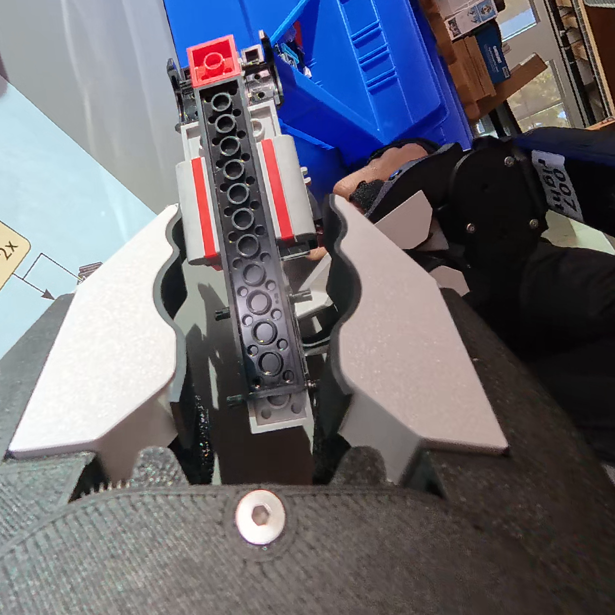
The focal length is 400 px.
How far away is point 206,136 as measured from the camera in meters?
0.113

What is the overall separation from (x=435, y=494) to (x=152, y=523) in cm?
3.9

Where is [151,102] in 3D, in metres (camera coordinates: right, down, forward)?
(-0.075, -0.099, 0.172)

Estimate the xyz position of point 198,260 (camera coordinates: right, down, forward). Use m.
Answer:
(-0.032, -0.015, 0.113)

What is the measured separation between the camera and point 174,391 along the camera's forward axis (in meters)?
0.072

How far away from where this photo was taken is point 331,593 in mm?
50

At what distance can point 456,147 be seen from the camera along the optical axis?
0.712 ft

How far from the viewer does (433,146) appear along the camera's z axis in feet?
0.945

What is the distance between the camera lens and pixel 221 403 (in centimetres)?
17.4

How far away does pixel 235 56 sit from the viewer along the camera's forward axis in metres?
0.116

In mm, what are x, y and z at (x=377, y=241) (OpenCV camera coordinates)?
(18, -19, 111)

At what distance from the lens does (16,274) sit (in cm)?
10.8

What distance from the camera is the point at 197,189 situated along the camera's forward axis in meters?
0.113

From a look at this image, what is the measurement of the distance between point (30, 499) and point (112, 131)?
0.142 metres
